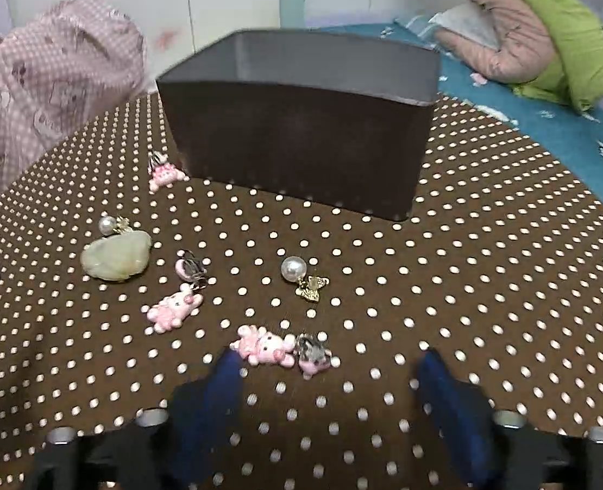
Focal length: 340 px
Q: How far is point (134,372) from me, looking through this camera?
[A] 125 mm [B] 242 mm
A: A
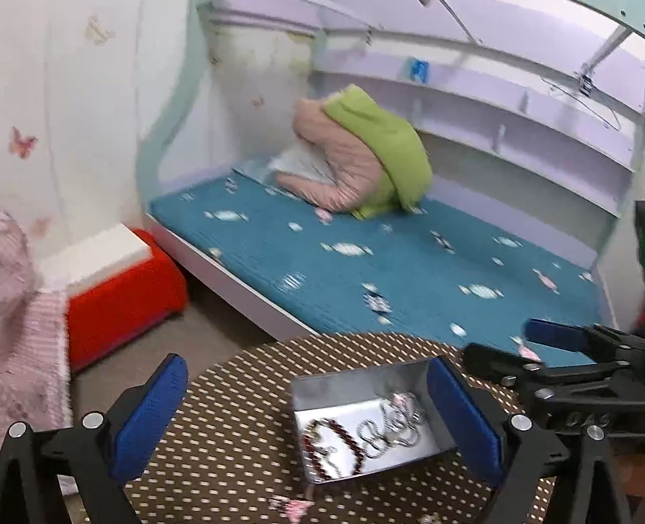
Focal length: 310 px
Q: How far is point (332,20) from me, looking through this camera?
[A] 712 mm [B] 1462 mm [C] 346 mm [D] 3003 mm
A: B
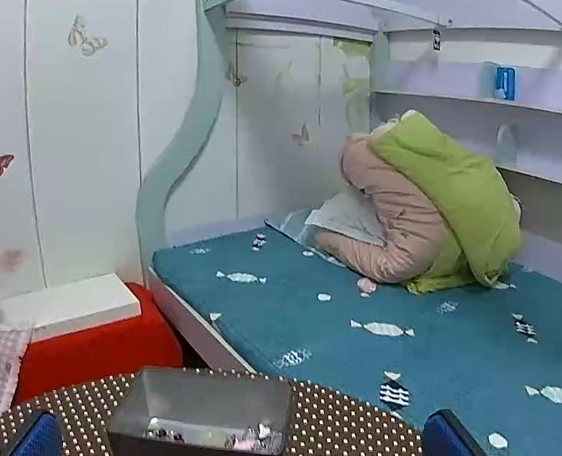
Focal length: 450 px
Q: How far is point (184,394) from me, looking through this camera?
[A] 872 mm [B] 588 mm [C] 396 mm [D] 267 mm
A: C
